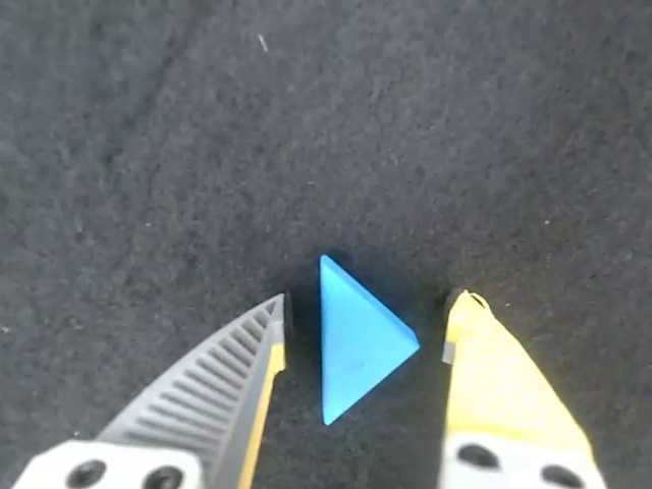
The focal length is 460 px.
Guess how far the light blue triangle located at (x=357, y=340) is from the lens. I need it in centimetres. Reply in plain English. Approximately 11.1 centimetres.
If I'm looking through this camera, how far away is the point at (x=433, y=321)? I need it in centimetres. Reply in plain English. That's 11.7 centimetres.
For this image, is the point at (x=497, y=194) less than 23 centimetres away from the camera? Yes
depth from camera for the point at (x=139, y=281)
I need it in centimetres. Reply in plain English. Depth: 10.9 centimetres.
Please tell me the depth of the point at (x=62, y=323) as seen from the camera. I need it in centimetres. Reply in plain English. The depth is 11.1 centimetres.
How far is the light blue triangle located at (x=357, y=340) from the point at (x=62, y=323)? I need it in centimetres. Reply in plain English. They're about 7.0 centimetres apart.
